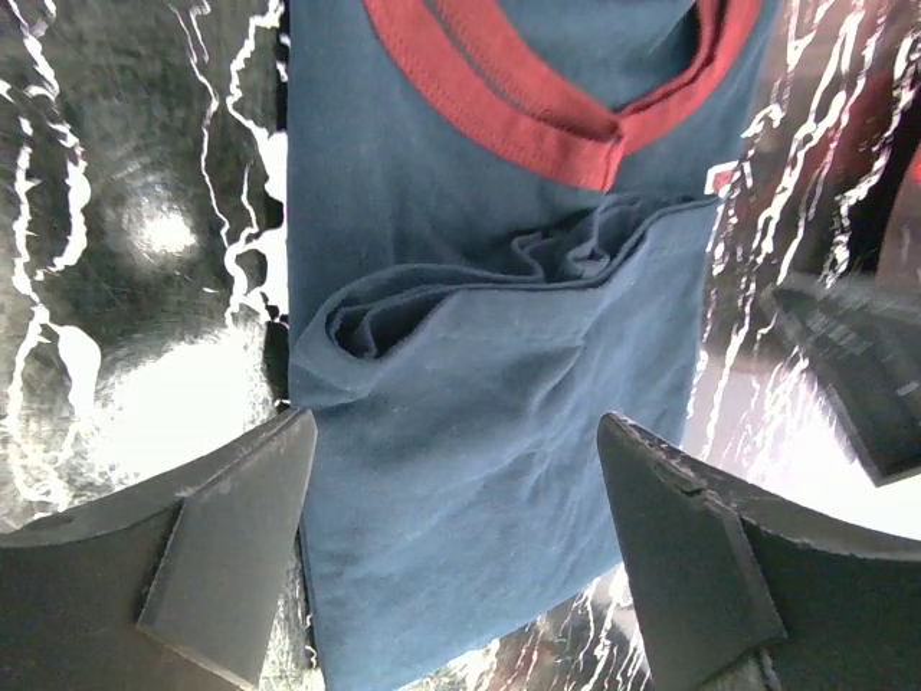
How far is the navy cloth located at <484, 305> in front of your fingers, counting only the gripper's forward direction?
(A) 0.03 m (B) 0.05 m
B
